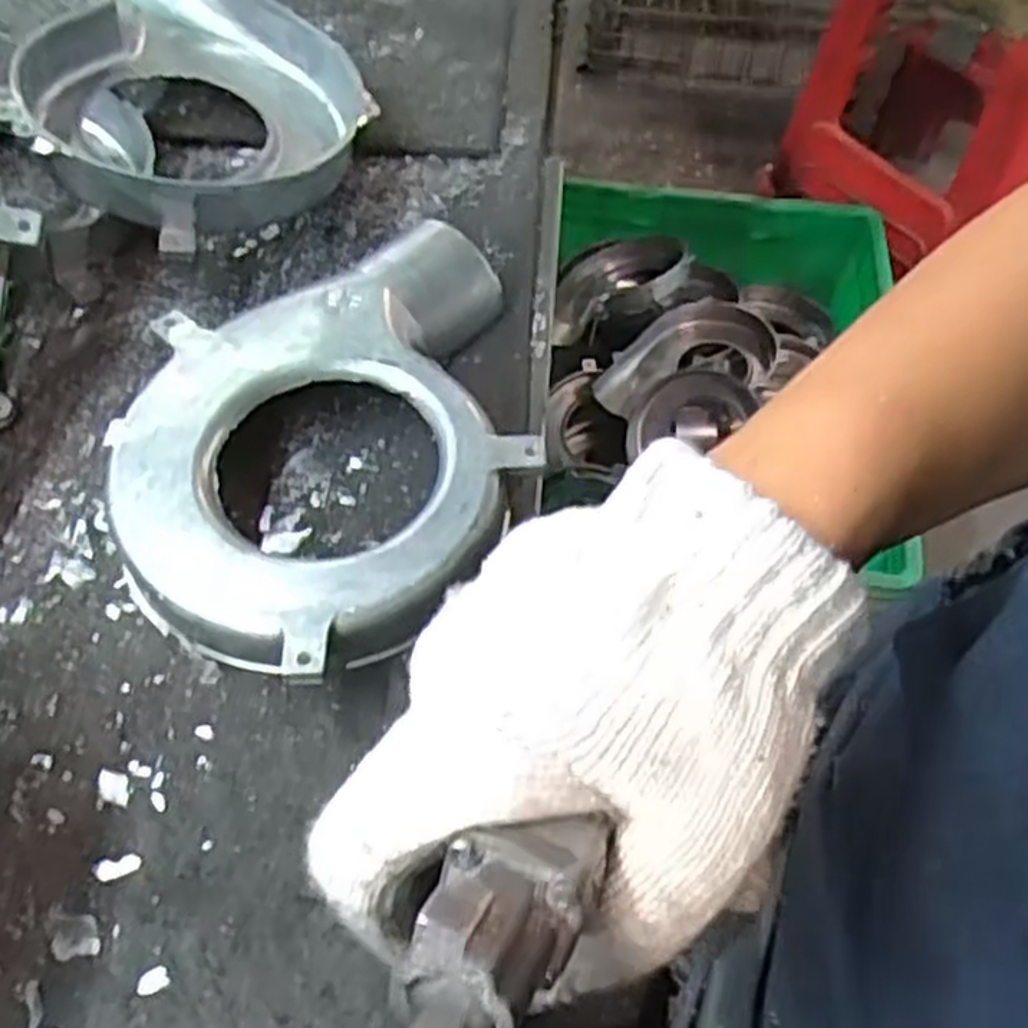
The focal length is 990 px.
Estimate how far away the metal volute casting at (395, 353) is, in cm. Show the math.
Endpoints: (128, 585), (541, 436)
Real size ≈ 16.5 cm
Apparent size = √((541 − 128)² + (585 − 436)²) = 439 px
Distance from the camera = focal length × real size ÷ apparent size = 990 × 16.5 ÷ 439 = 37.2 cm
